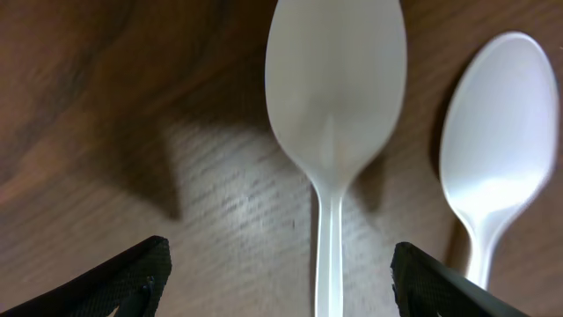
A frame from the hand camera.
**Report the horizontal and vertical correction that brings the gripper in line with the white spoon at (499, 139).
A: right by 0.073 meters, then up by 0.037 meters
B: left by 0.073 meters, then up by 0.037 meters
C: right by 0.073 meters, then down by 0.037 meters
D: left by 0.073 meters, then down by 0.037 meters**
A

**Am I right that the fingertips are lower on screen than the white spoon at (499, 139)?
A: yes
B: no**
A

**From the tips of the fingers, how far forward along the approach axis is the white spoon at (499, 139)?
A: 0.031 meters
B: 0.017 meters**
B

